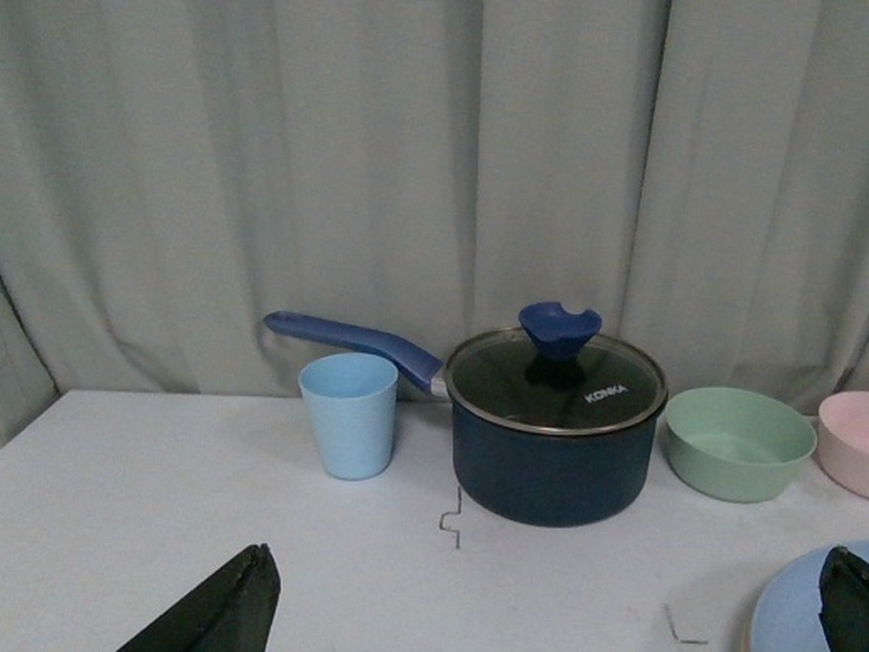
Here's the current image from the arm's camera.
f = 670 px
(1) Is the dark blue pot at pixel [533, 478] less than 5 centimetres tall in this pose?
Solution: no
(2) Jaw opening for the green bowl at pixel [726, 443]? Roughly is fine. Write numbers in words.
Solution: twelve centimetres
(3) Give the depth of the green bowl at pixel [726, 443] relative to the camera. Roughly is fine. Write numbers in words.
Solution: fifty-nine centimetres
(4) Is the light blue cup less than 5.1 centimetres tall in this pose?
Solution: no
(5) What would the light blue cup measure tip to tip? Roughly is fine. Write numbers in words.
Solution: ten centimetres
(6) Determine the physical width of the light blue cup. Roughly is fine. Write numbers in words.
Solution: six centimetres
